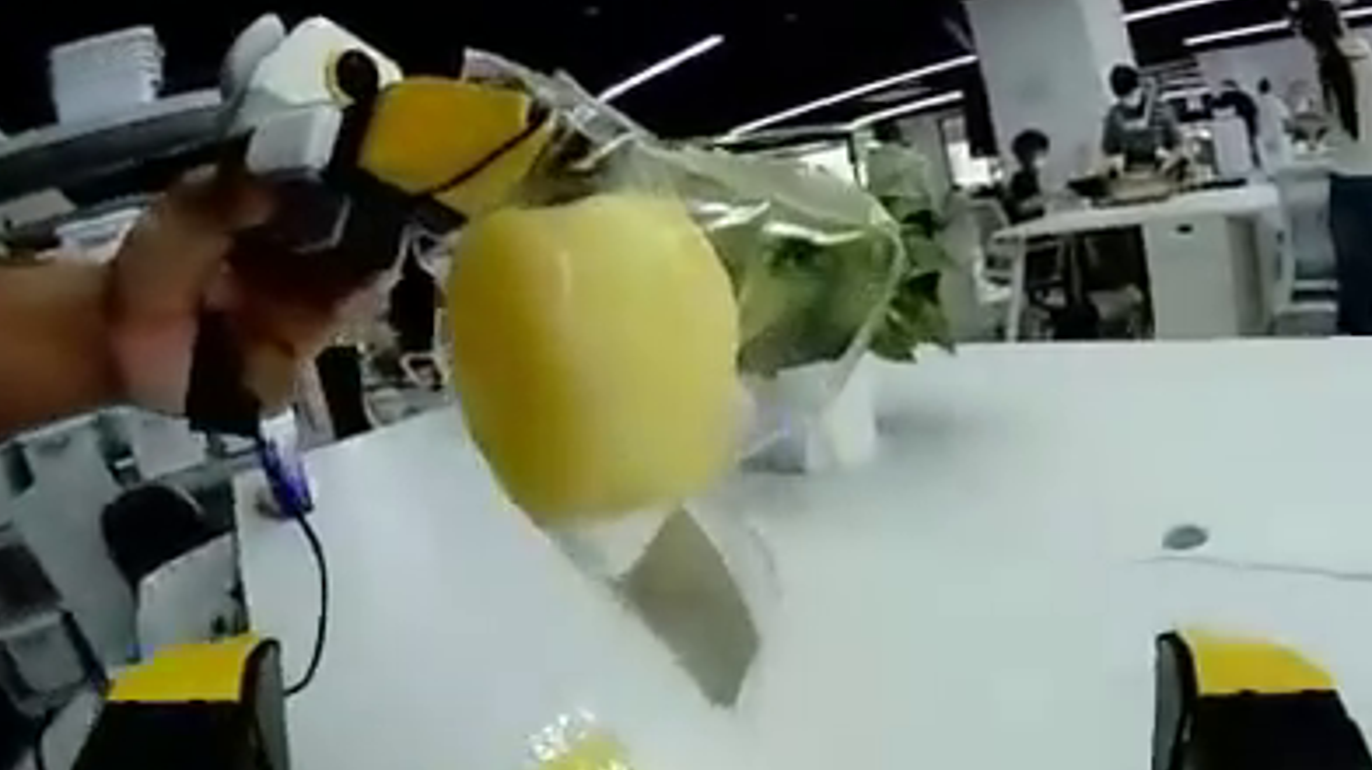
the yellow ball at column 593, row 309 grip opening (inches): 2.5
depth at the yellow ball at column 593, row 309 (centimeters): 14.3
